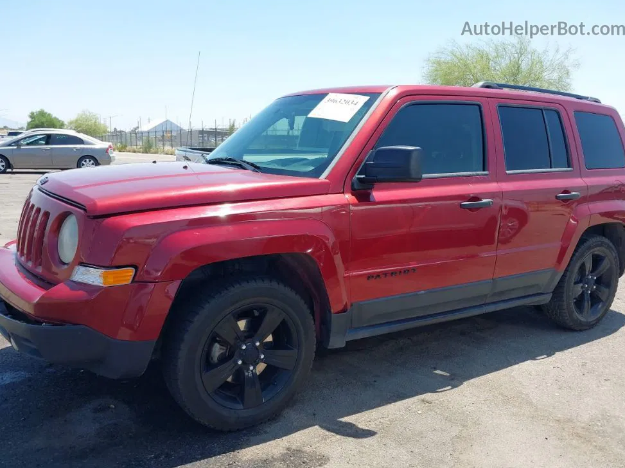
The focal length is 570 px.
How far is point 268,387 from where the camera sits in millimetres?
3296

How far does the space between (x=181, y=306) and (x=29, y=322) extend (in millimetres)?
731

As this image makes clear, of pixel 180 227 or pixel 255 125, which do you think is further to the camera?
pixel 255 125

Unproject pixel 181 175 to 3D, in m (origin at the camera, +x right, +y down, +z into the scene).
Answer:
(-0.75, -0.34, 3.30)

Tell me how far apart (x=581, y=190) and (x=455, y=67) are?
23.8 m

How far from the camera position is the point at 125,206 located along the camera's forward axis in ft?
9.06

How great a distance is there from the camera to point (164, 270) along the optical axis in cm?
276

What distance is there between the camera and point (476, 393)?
3740 millimetres

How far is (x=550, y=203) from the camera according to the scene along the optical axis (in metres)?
4.38

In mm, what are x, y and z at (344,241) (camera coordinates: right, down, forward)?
(187, 43, 3343)

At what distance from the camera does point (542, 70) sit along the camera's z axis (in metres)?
25.7

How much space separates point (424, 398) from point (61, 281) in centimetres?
226

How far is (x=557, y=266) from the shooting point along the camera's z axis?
4611 mm

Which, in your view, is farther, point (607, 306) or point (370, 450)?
point (607, 306)

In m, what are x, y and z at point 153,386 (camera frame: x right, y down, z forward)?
(-1.01, 0.96, 3.65)

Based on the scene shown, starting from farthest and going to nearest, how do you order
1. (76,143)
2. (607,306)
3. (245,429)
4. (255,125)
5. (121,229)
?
1. (76,143)
2. (607,306)
3. (255,125)
4. (245,429)
5. (121,229)

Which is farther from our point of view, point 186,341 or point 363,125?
point 363,125

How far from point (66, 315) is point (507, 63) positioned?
2694 cm

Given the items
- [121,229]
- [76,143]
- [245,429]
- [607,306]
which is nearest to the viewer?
[121,229]

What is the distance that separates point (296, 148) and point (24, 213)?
1.69 metres

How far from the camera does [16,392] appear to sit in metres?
3.52

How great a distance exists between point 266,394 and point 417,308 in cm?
119

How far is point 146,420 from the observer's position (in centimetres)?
323
